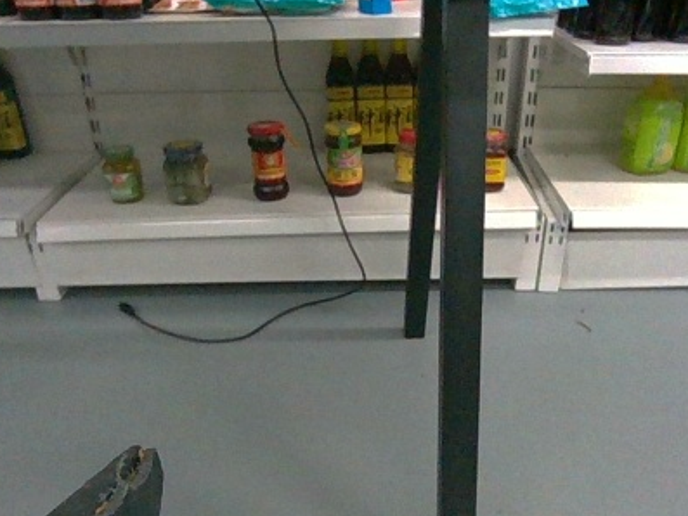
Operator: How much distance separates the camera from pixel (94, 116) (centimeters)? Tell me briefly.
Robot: Measured from the camera, pixel (94, 116) is 154.2 cm away.
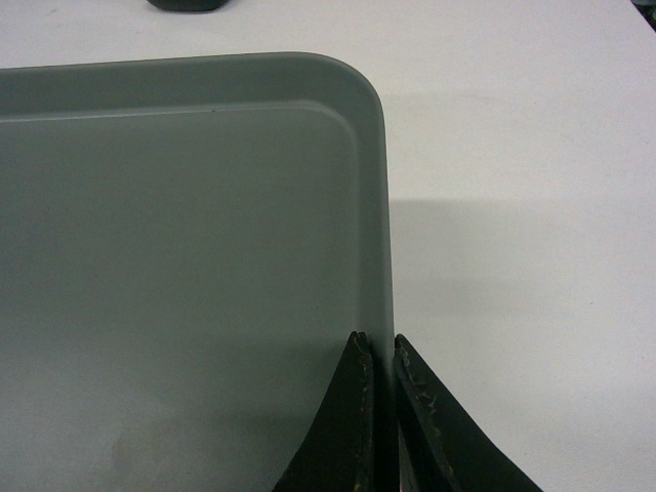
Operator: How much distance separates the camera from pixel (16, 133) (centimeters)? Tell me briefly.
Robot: Measured from the camera, pixel (16, 133) is 15.8 cm away.
